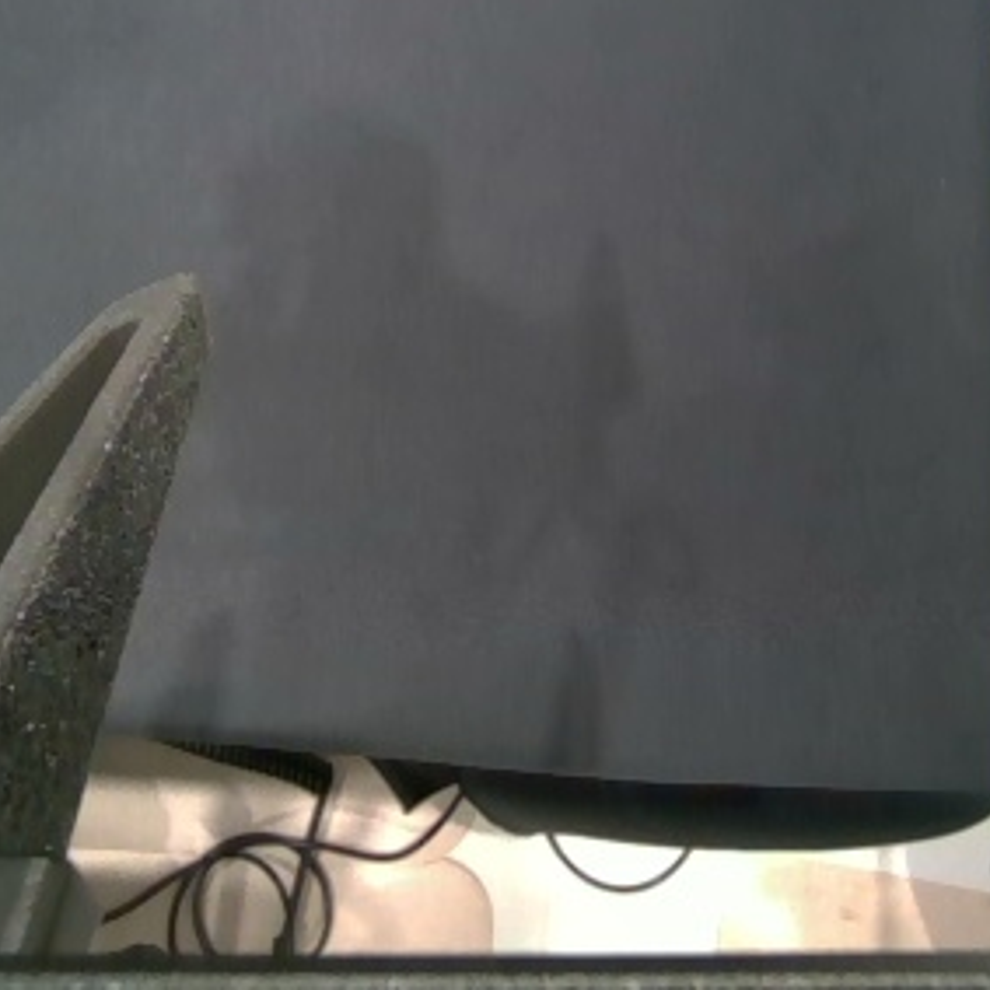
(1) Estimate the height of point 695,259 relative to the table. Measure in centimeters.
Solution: 0.0 centimeters
